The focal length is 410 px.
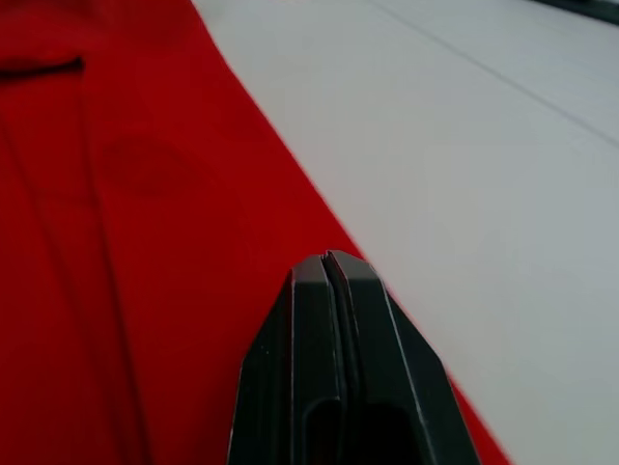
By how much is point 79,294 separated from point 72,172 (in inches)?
2.51

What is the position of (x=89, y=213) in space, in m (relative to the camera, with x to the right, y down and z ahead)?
(-0.080, -0.007, 0.145)

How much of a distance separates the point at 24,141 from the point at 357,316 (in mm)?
176

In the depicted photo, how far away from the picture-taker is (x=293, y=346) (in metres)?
0.062

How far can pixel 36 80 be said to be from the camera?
20.7 cm

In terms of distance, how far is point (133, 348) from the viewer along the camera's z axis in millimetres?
106

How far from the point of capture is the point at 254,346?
0.064m

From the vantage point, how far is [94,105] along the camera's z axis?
19.3cm

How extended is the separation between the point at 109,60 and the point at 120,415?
0.652ft

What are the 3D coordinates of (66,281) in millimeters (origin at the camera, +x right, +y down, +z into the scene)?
(-75, 15, 123)

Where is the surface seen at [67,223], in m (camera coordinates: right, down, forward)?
(-0.085, -0.003, 0.140)

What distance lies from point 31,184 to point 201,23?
0.192 meters

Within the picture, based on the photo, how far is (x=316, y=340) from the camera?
6.2 cm

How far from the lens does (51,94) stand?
200mm

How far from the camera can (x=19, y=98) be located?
0.195 meters

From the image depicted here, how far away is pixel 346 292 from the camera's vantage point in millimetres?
70
